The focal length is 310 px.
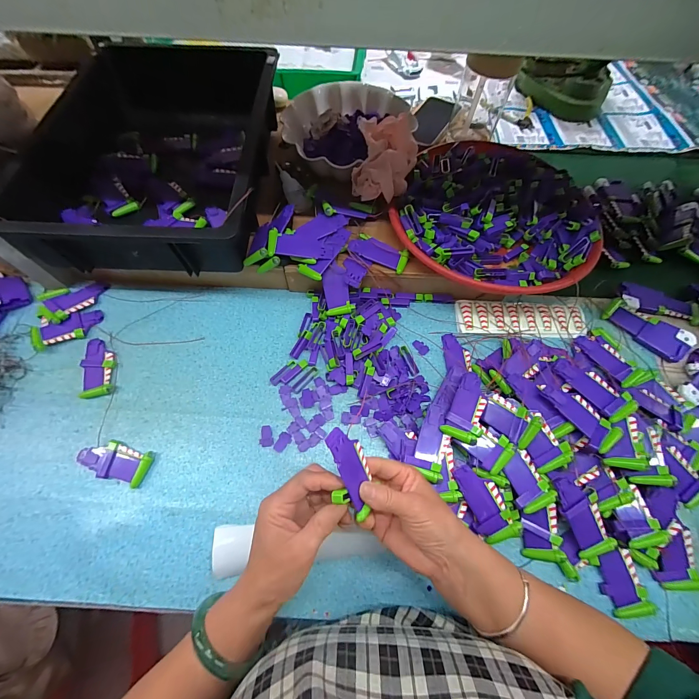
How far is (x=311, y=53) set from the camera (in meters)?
0.818

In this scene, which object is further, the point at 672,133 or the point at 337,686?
the point at 672,133

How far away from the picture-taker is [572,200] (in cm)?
47.9

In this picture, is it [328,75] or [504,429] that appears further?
[328,75]

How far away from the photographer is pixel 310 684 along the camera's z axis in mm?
204

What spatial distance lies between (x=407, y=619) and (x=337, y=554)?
9.5 cm

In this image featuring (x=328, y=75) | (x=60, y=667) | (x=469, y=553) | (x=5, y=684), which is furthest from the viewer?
(x=328, y=75)

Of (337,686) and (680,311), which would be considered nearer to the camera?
(337,686)

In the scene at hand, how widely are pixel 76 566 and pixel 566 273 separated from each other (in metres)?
0.720

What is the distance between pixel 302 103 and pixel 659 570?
0.842 meters

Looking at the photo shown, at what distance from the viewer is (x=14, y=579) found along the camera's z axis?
13.77 inches

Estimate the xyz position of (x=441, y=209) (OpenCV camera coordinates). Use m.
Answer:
(0.134, -0.202, 0.451)

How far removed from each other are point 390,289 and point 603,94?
788mm

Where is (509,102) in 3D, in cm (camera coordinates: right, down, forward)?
(39.6, -61.2, 77.1)

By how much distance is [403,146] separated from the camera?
1.534 ft

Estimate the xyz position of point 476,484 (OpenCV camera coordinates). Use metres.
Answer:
(0.148, 0.157, 0.364)

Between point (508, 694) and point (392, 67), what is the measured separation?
1.181 metres

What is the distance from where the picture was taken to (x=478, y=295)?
1.670ft

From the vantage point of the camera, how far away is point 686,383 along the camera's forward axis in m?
0.434

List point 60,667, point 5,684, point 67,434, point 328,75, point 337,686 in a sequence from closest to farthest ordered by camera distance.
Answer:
point 337,686 < point 67,434 < point 5,684 < point 60,667 < point 328,75

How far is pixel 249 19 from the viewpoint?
0.769 feet

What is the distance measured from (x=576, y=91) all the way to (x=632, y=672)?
101.4 cm

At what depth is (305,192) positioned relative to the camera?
0.488m
